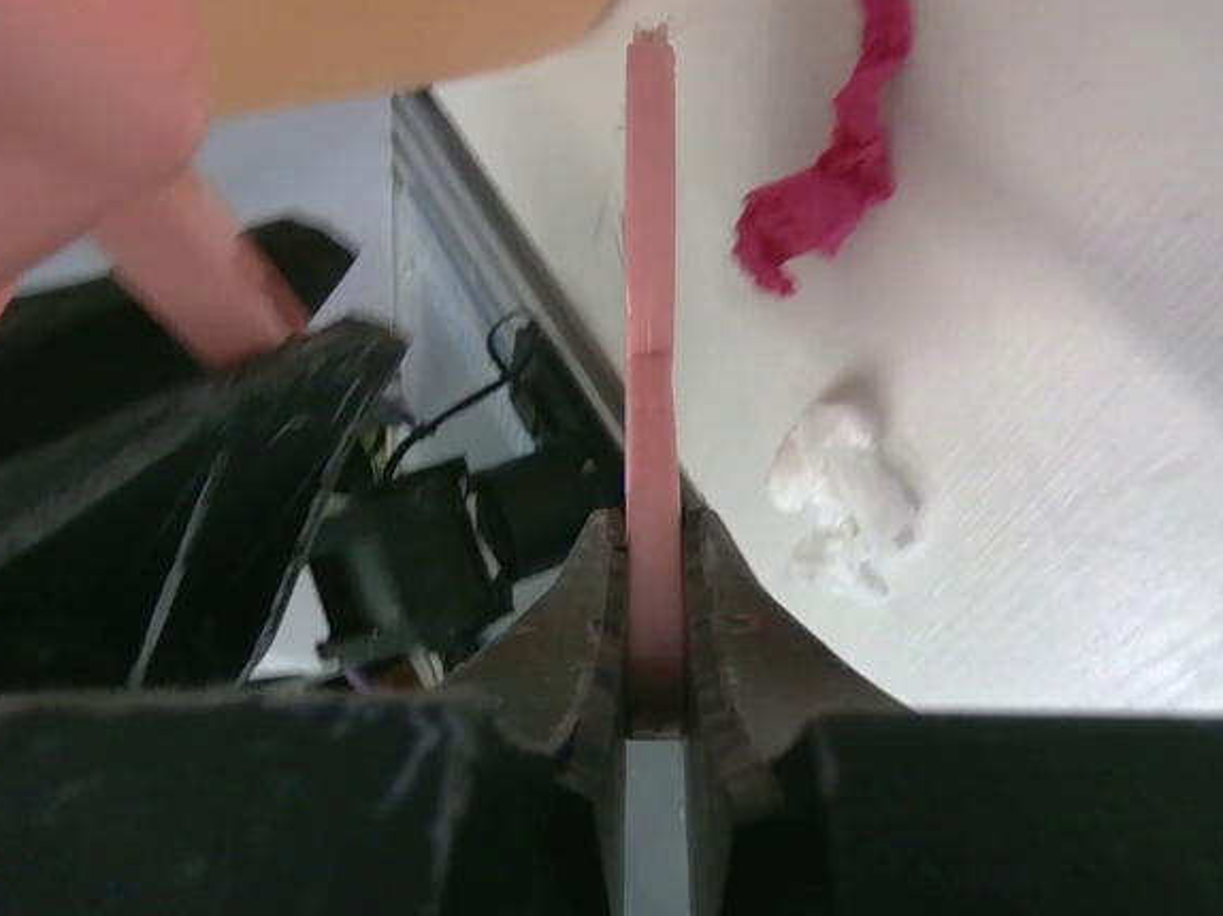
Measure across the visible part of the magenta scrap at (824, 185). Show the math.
True size ~ 8.9 cm
Edges: (772, 293), (910, 8)
Apparent size = sqrt((910 - 772)**2 + (293 - 8)**2) = 317 px
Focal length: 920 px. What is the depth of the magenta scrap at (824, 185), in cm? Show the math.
Distance = focal length * true size / apparent size = 920 * 8.9 / 317 = 25.8 cm
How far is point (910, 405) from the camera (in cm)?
27.7
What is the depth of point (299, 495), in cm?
17.9
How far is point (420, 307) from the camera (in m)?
0.679
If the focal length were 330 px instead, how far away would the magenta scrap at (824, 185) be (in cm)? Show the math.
Distance = focal length * true size / apparent size = 330 * 8.9 / 317 = 9.3 cm
